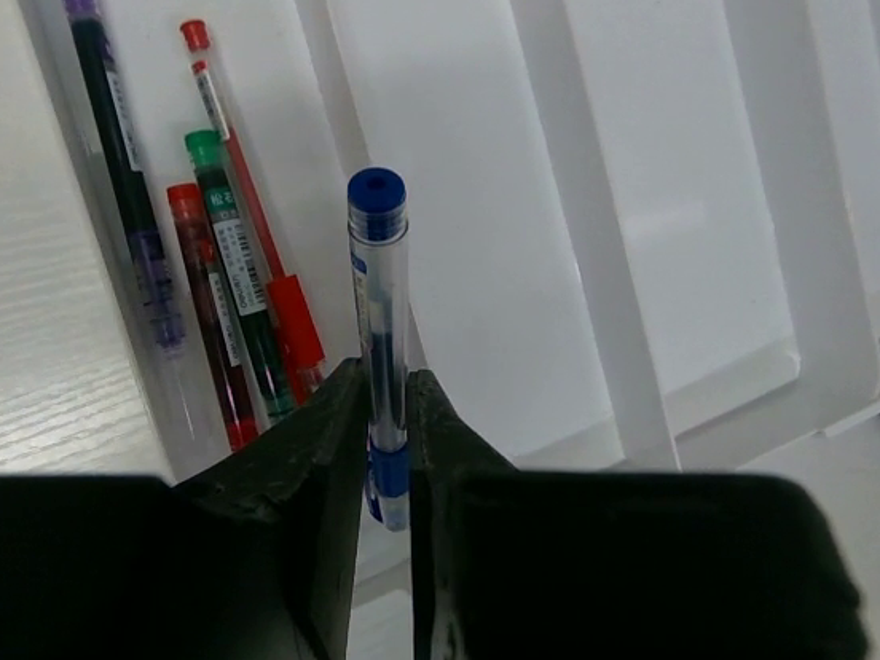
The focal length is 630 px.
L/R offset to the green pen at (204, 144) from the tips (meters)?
Left 0.058m.
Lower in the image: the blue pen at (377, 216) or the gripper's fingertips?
The gripper's fingertips.
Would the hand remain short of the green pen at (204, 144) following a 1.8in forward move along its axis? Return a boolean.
True
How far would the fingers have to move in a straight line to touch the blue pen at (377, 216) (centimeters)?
6.1cm.
